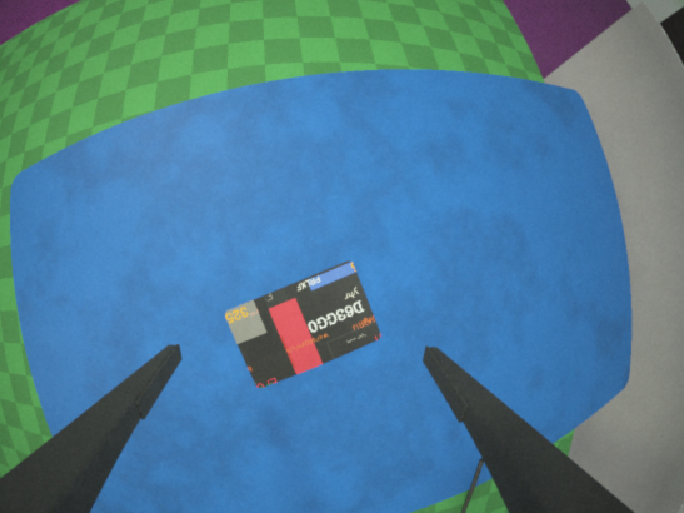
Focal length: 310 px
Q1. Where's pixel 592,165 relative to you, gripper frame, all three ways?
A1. right: 29.8 centimeters, up: 11.8 centimeters and forward: 12.1 centimeters

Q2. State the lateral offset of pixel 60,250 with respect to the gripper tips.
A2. left: 18.2 centimeters

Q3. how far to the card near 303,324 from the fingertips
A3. 6.5 centimeters

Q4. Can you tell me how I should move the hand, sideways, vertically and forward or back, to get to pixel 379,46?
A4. right: 6.1 centimeters, up: 18.7 centimeters and forward: 13.3 centimeters

